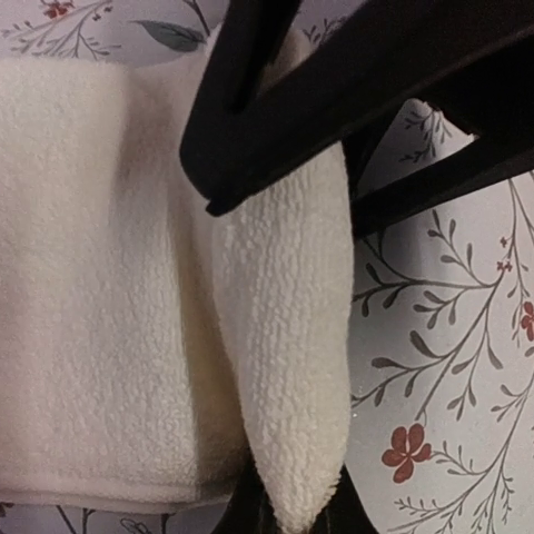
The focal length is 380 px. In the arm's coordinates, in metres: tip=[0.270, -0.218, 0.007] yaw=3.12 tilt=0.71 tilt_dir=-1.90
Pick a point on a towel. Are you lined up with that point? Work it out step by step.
Towel: at (132, 336)
Where the gripper would land if lowered straight down: (290, 448)
Gap right in the picture ≈ -0.044 m
Gap up in the picture ≈ 0.032 m
Picture right, in the arm's axes = (cos(yaw), sin(yaw)) = (cos(3.12), sin(3.12)) = (-1.000, 0.022)
Picture up, in the arm's axes = (-sin(yaw), cos(yaw)) = (-0.022, -1.000)
Move = gap right × picture right + gap up × picture up = -0.044 × (-1.000, 0.022) + 0.032 × (-0.022, -1.000) = (0.043, -0.033) m
Target = tip + move = (0.270, -0.218) + (0.043, -0.033) = (0.313, -0.251) m
Length of the move = √(0.043² + (-0.033)²) = 0.054 m
Lined up (within 0.02 m)? 0.054 ≥ 0.02, so no
